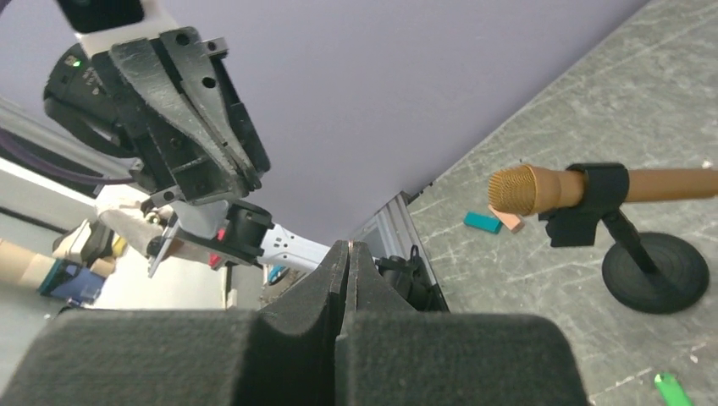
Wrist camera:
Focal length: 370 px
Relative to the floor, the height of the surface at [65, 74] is 61.4 centimetres.
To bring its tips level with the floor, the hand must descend 48.3 centimetres.
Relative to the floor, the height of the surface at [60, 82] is 61.4 centimetres.
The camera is 57.2 centimetres above the floor.
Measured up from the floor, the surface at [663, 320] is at 0.0 centimetres.
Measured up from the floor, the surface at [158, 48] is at 57.6 centimetres.
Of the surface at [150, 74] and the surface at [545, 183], the surface at [545, 183] is lower.
